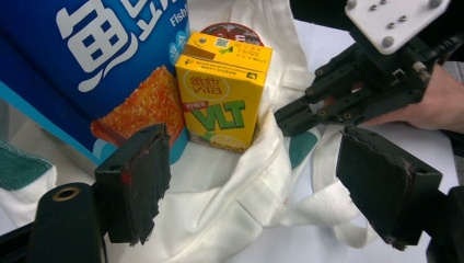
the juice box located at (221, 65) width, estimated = 0.061 metres
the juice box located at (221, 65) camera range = 0.164 metres
